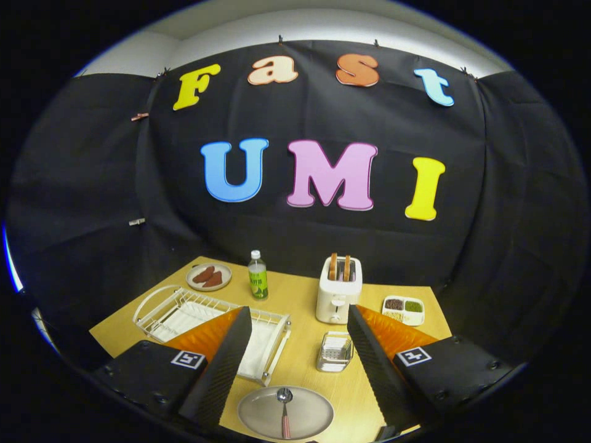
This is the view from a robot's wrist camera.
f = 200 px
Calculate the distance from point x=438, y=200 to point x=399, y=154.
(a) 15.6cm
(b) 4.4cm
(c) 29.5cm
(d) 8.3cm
c
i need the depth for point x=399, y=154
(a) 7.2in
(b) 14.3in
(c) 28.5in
c
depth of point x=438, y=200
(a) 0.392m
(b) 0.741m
b
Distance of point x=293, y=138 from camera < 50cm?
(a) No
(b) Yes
a
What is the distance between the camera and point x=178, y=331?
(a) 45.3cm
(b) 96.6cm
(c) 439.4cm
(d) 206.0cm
a
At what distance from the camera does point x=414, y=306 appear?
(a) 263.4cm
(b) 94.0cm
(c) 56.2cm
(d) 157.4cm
c
